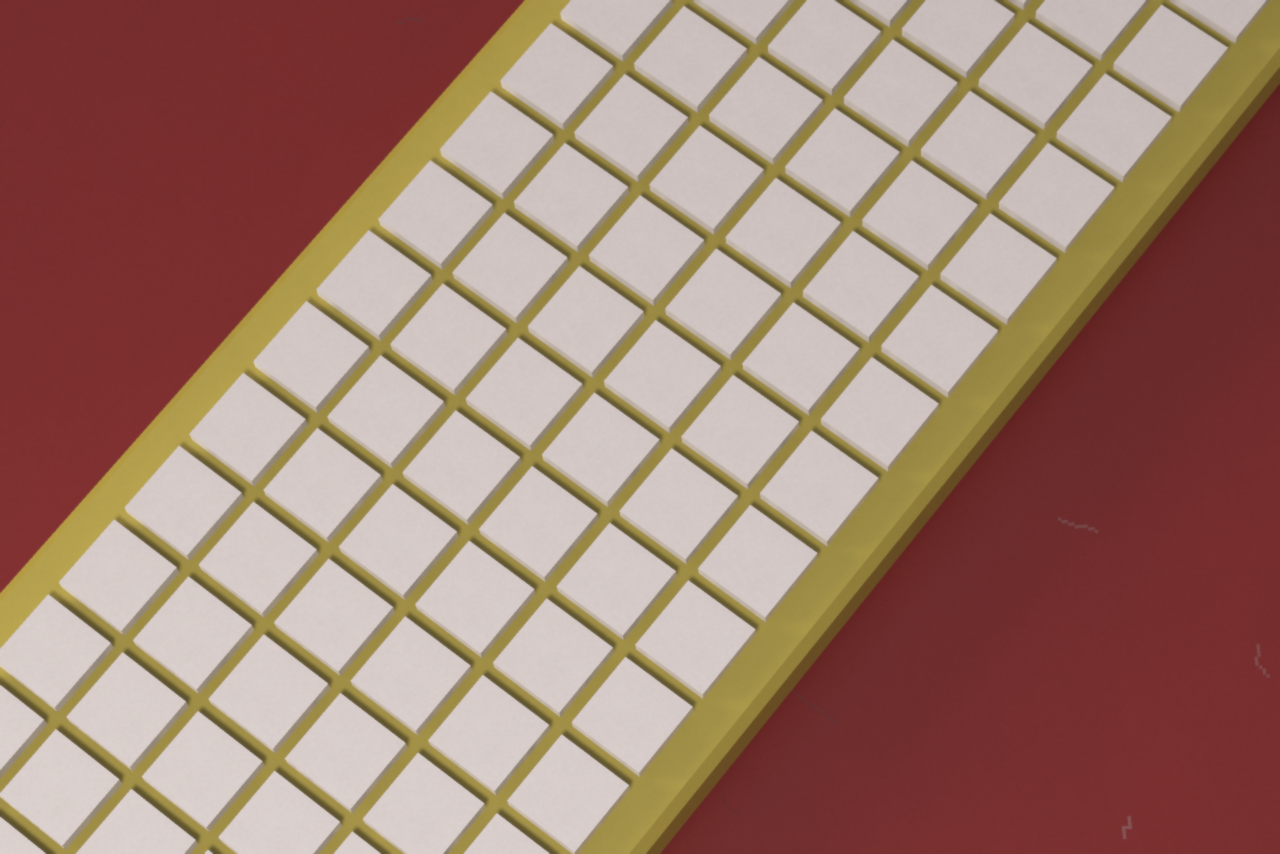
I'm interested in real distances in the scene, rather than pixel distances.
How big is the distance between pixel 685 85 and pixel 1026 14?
0.229ft

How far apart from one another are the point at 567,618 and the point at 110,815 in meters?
0.09

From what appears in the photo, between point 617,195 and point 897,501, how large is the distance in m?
0.08

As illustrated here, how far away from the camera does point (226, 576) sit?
2.264 ft

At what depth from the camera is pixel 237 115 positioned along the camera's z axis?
2.444ft

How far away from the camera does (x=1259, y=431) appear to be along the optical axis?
0.71m

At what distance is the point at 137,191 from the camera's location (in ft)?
2.43

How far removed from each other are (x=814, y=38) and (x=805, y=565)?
0.11 metres

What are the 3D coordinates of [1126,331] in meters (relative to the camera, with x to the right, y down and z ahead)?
(0.096, -0.019, 0.716)

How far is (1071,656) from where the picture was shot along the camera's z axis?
0.69 meters

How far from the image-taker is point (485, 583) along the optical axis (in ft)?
2.25

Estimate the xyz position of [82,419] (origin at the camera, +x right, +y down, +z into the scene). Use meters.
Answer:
(-0.111, -0.001, 0.722)

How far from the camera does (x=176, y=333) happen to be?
2.388ft

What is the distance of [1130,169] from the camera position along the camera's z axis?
2.333 feet

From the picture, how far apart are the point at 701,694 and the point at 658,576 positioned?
0.080 feet

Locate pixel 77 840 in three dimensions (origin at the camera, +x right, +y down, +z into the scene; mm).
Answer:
(-104, 77, 676)

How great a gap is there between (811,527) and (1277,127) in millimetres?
131

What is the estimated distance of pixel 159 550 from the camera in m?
0.70
